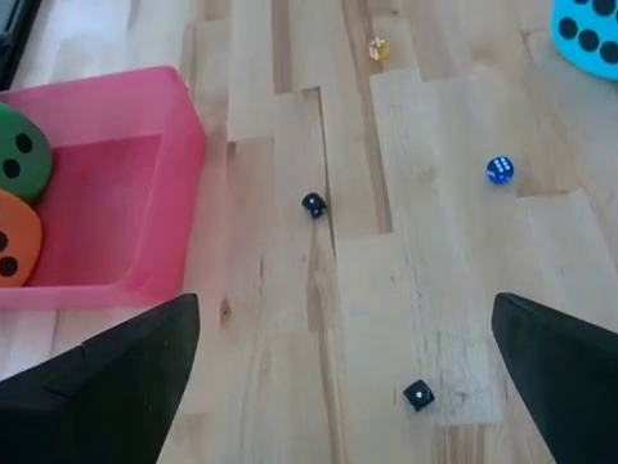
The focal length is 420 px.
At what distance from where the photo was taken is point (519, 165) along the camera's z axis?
11.86 inches

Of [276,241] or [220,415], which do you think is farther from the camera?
[276,241]

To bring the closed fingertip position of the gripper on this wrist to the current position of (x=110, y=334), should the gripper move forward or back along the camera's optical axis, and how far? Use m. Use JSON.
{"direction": "back", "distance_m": 0.029}

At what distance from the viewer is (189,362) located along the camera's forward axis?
100mm

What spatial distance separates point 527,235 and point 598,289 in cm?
5.2

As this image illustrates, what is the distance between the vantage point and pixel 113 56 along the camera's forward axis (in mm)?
465

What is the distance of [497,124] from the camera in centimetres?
32.0

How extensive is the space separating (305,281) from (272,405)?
3.34 inches

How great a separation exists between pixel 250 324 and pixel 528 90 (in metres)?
0.28

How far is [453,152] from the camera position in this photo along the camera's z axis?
1.042 ft

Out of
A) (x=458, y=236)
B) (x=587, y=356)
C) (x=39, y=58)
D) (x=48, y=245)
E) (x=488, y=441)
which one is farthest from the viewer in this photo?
(x=39, y=58)

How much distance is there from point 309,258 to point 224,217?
0.08m

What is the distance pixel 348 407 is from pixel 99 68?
17.16 inches

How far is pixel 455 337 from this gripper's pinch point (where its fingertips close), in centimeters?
17.7

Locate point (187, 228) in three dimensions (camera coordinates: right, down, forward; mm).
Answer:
(-97, -2, 334)

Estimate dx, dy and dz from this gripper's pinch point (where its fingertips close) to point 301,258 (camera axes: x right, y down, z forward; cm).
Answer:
(-1.6, -0.1, 19.8)

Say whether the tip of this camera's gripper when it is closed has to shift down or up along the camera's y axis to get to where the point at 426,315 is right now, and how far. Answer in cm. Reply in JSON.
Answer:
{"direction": "down", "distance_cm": 3.4}

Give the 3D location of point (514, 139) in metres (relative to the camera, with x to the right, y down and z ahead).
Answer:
(0.154, -0.069, 0.311)

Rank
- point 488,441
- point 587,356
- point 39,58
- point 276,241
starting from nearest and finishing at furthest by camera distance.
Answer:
point 587,356 < point 488,441 < point 276,241 < point 39,58

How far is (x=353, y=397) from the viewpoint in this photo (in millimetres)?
258

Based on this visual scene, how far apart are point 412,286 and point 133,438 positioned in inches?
9.01

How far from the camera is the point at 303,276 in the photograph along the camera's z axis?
0.30 meters

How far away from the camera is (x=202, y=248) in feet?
1.08

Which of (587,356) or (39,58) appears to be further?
(39,58)

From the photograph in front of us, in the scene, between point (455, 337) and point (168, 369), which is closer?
point (168, 369)

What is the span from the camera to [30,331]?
33.0 centimetres

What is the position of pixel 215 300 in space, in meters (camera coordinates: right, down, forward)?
(-0.069, 0.051, 0.307)
